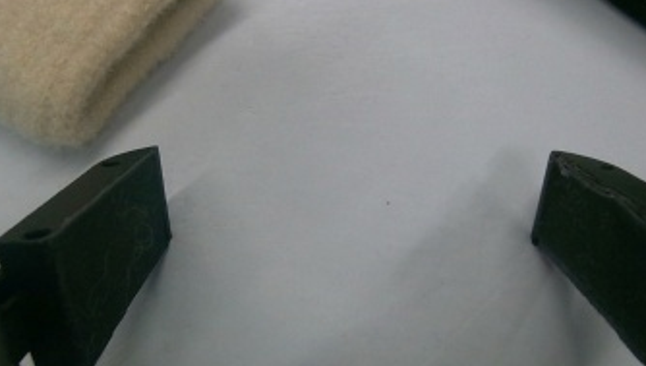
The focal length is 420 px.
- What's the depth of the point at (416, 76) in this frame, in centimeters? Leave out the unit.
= 12.2
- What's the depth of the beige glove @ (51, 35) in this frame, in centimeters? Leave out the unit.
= 9.9
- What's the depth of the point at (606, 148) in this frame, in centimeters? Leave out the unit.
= 11.4
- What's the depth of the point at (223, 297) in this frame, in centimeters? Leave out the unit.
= 9.5
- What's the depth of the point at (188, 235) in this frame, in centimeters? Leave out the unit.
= 10.0
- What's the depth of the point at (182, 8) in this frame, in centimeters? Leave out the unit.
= 11.4
